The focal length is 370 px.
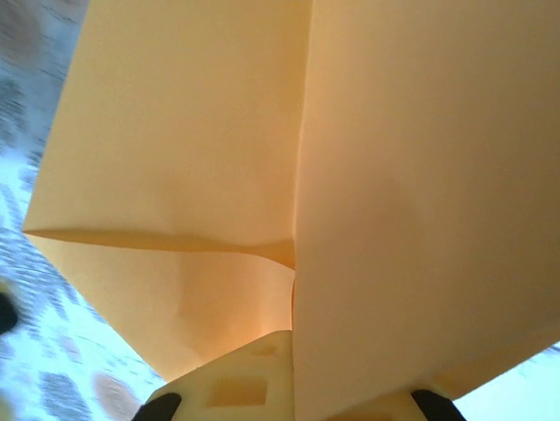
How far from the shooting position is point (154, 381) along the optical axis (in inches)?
7.22

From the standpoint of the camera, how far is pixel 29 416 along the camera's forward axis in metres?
0.275

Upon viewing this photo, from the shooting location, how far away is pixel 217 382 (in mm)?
69

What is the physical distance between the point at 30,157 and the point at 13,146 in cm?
1.2

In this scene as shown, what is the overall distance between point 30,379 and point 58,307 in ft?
0.301

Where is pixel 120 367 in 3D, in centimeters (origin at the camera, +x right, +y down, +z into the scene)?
(-8.3, 8.1, 19.4)

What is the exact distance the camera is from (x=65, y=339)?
0.212 m

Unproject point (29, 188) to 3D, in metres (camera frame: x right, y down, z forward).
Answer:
(-0.120, -0.010, 0.179)

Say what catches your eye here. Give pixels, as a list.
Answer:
- paper [307,160]

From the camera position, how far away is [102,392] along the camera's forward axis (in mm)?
212

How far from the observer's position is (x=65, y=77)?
14.3 cm

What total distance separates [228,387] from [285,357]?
0.012 meters

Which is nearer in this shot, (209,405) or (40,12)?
(209,405)

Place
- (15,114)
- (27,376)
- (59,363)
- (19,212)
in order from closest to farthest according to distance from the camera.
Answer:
(15,114)
(19,212)
(59,363)
(27,376)

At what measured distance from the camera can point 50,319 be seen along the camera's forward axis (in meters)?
0.213

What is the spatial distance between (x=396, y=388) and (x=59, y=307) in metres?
0.199

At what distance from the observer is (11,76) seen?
158 millimetres

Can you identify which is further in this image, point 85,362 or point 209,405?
point 85,362
